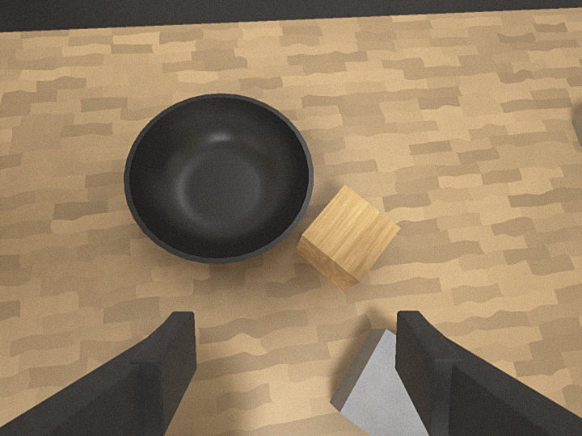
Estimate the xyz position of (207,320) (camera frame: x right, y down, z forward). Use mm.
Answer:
(-48, 59, 199)

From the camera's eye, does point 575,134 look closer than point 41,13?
Yes

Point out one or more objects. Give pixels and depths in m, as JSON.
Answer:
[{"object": "bowl", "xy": [218, 178], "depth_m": 0.223}, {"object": "block", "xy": [346, 238], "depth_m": 0.182}]

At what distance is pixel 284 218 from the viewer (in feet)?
0.675

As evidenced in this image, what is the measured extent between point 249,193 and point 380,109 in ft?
0.384

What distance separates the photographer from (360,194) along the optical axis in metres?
0.232

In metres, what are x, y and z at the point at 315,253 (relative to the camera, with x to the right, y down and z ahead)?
(0.013, 0.019, 0.189)

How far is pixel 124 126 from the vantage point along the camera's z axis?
23.3 cm

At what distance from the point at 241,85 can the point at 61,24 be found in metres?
1.312

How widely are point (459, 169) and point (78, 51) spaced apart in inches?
11.20

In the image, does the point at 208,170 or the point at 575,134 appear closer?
the point at 208,170

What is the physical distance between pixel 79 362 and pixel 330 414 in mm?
138

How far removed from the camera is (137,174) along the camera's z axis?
0.200m

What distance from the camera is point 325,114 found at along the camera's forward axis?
25.0cm

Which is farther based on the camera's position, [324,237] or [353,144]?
[353,144]

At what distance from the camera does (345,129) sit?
247mm

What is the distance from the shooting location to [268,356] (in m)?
0.196

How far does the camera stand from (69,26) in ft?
3.864
